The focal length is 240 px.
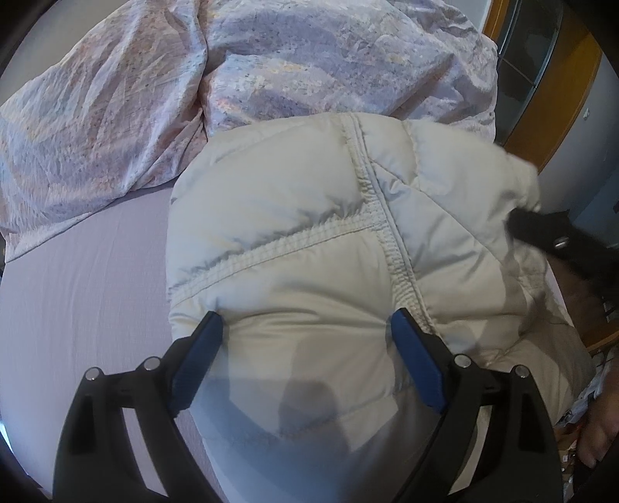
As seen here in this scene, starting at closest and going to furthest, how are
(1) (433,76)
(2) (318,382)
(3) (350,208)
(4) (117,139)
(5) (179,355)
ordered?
(5) (179,355)
(2) (318,382)
(3) (350,208)
(4) (117,139)
(1) (433,76)

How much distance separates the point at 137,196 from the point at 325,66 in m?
0.308

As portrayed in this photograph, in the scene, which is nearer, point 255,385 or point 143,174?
point 255,385

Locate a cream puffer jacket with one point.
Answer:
[310, 240]

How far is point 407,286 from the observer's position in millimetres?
122

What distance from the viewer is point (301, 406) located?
0.093 metres

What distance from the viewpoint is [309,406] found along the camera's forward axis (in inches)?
3.67

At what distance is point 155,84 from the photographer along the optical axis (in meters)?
0.203

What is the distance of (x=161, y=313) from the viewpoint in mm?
185

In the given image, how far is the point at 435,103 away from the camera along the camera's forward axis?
0.926 feet

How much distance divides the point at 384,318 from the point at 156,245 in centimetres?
23.0

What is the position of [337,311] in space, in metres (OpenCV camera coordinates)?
(0.014, 0.029, 0.113)

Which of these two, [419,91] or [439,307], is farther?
[419,91]

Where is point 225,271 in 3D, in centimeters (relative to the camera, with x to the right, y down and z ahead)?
(-4.3, 1.0, 11.8)

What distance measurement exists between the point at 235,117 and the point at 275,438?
31.3cm

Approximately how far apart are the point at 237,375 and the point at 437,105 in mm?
420

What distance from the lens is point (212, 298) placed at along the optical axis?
0.378ft

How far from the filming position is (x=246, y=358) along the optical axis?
4.13 inches

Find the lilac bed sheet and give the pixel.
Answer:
(85, 294)
